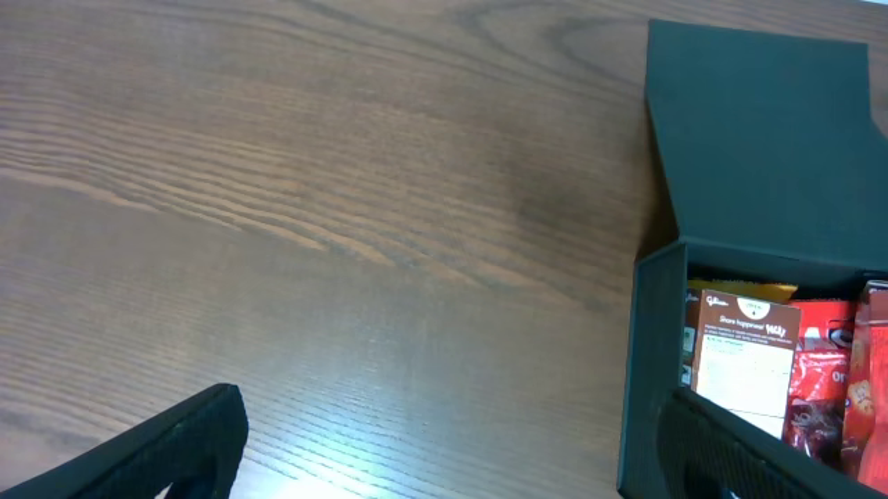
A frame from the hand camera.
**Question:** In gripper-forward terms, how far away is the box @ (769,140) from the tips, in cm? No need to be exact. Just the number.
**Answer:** 30

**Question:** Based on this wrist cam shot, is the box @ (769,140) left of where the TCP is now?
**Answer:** No.

